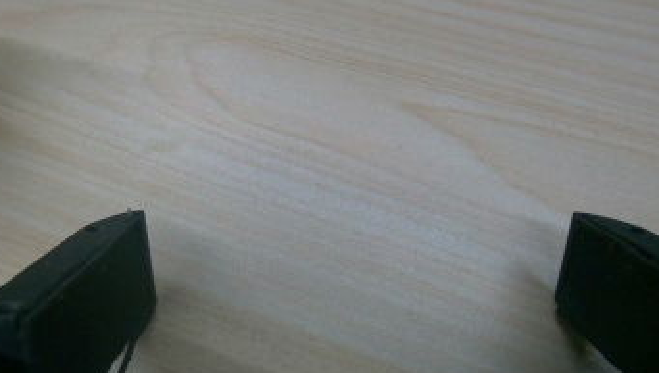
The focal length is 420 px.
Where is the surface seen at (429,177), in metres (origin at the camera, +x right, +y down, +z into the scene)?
(0.027, -0.002, 0.114)

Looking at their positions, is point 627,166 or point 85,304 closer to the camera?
point 85,304

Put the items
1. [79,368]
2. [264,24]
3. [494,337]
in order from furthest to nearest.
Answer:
[264,24] > [494,337] > [79,368]

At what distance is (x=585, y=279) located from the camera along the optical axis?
0.254 feet

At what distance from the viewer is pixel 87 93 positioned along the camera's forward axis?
12.4cm

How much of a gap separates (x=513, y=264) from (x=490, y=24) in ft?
0.276

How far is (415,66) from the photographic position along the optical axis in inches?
5.22

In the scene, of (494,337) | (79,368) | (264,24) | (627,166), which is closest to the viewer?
(79,368)

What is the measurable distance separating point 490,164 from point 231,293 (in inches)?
3.02

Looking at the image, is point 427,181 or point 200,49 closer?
point 427,181

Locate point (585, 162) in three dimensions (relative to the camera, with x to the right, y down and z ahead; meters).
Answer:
(0.071, -0.007, 0.118)

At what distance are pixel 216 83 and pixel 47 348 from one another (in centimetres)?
9.1

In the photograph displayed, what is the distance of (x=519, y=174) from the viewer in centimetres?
11.5

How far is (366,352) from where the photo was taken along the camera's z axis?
9.2cm

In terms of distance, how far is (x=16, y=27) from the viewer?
0.451 ft

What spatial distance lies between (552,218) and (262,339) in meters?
0.079

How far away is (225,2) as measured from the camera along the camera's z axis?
145mm

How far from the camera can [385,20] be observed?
142mm

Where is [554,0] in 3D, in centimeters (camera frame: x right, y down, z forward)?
(7.8, -6.5, 14.9)

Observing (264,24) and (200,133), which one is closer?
(200,133)

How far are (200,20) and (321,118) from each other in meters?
0.058

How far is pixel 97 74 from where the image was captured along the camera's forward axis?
12.8 centimetres

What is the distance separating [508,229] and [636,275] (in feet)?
0.130
